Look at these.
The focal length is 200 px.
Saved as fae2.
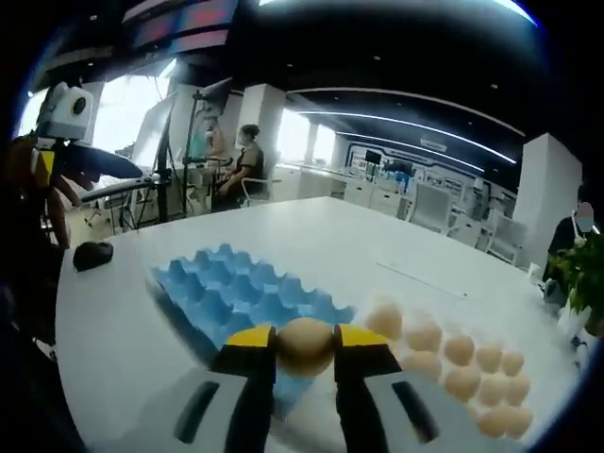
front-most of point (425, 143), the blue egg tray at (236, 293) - the blue egg tray at (236, 293)
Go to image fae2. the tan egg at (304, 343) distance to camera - 0.10 meters
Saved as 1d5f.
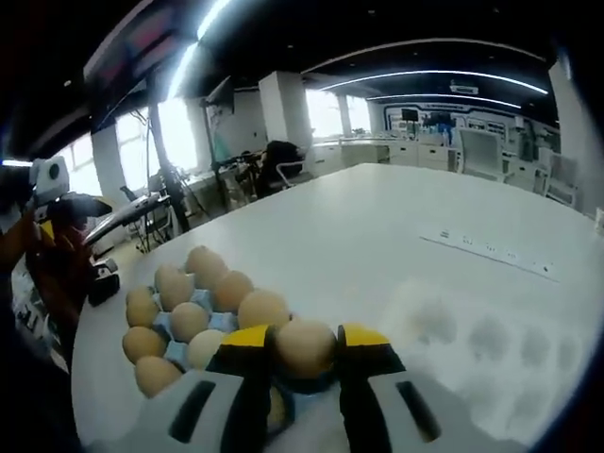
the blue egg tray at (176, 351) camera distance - 0.11 meters
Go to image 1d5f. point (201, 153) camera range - 3.70 meters
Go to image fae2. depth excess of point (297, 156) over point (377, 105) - 1.74 meters
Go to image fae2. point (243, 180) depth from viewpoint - 1.87 meters
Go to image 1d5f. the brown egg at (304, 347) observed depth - 0.09 meters
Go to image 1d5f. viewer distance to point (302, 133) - 3.98 meters
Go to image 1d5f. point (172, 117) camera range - 2.97 meters
